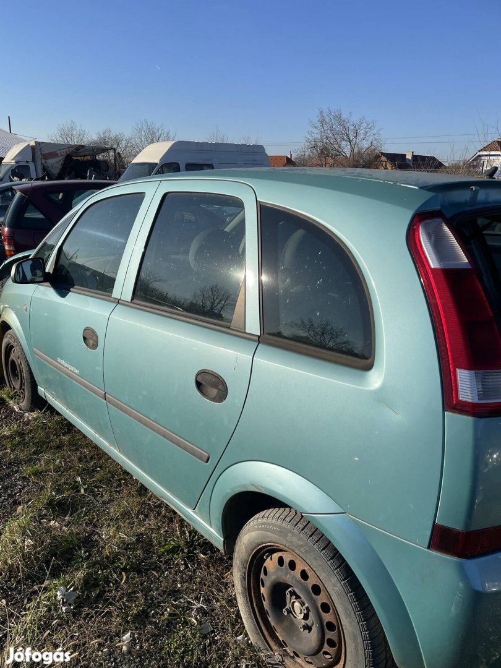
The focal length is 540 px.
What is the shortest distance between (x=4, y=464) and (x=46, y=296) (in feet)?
3.73

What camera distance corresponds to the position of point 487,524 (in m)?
1.39

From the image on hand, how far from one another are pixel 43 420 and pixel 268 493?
2.71 meters

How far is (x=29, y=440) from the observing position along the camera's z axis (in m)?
3.81

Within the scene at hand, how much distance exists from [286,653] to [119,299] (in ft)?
5.85

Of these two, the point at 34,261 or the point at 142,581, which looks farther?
the point at 34,261

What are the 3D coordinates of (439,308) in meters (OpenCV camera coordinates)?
(0.50, -0.07, 1.44)

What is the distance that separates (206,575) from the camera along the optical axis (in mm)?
2529

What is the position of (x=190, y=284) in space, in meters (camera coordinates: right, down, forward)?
(-0.27, -0.22, 2.39)

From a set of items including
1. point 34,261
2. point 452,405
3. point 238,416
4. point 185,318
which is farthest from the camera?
point 34,261

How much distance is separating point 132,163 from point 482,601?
16.2 m

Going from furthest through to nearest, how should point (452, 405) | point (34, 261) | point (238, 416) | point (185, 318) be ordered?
point (34, 261), point (185, 318), point (238, 416), point (452, 405)

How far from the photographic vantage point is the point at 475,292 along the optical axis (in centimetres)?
145

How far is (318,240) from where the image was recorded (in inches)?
70.5

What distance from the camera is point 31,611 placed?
2266 mm

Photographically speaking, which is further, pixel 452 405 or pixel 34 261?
pixel 34 261

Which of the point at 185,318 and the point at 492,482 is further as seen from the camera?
the point at 185,318

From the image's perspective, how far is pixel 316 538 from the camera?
1719mm

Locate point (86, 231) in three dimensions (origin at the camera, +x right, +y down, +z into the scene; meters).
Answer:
(-1.02, -0.64, 3.35)

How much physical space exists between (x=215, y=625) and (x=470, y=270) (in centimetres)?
175

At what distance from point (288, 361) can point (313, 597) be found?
31.1 inches

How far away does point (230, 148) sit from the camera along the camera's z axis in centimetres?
1731

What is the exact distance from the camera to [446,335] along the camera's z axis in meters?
1.41
